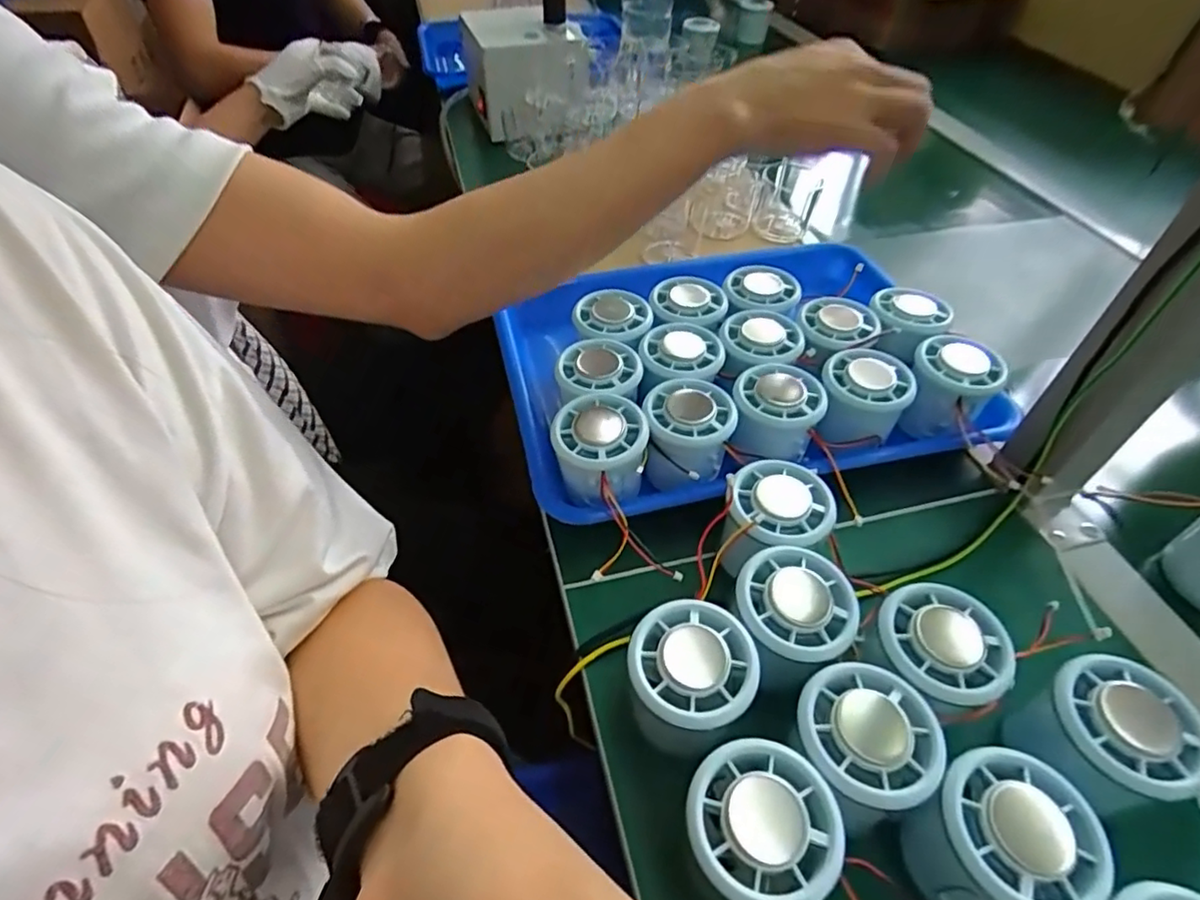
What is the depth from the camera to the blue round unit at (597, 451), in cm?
37.3
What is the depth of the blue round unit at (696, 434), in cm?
38.2
